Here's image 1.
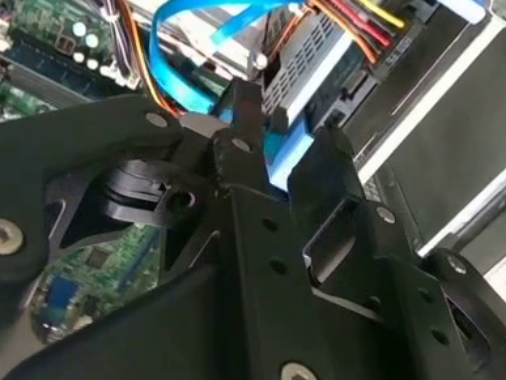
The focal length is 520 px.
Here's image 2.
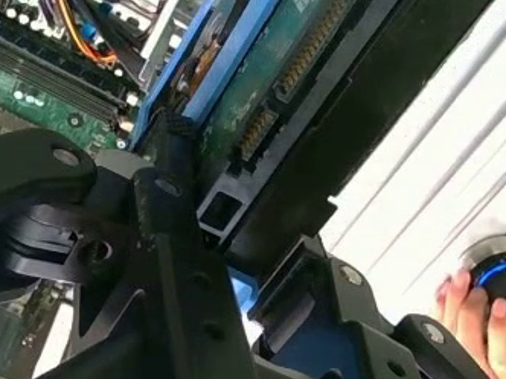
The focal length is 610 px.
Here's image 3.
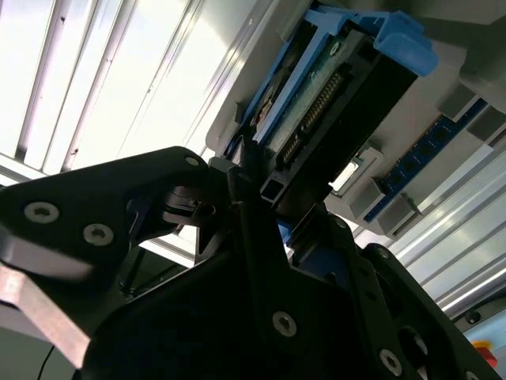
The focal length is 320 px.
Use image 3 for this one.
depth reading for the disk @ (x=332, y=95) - 106 mm
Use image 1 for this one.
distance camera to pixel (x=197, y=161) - 112 mm
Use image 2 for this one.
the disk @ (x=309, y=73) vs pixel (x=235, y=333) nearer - pixel (x=235, y=333)
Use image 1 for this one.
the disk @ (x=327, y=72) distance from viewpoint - 194 mm
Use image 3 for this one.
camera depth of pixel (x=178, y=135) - 275 mm
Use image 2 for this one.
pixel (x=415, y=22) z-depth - 113 mm
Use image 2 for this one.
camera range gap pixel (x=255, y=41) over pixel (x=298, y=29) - 23 mm
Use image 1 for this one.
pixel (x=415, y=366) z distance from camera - 77 mm
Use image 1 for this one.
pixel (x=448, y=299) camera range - 109 mm
